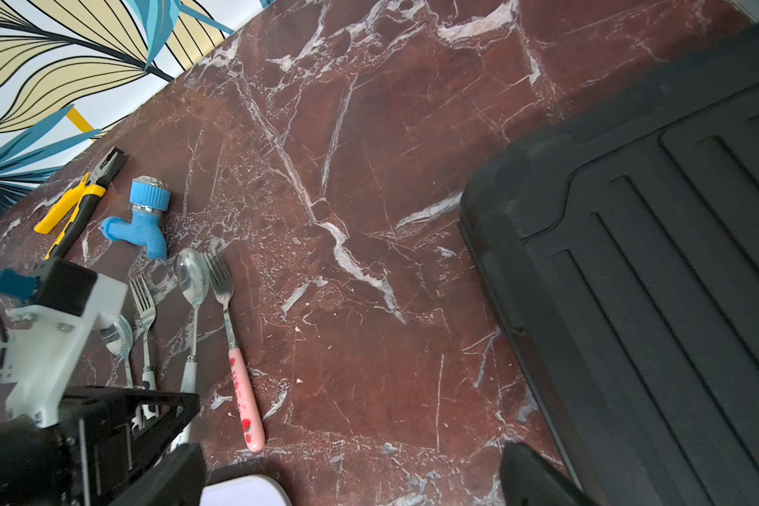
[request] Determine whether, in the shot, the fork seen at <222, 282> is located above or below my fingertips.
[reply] In the shot, the fork seen at <222, 282> is above the fingertips.
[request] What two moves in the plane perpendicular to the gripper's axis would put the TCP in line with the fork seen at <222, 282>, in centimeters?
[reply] Go 12.8 centimeters left and 5.6 centimeters down.
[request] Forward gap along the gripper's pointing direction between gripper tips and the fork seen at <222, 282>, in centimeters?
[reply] Around 21.5 centimeters to go.
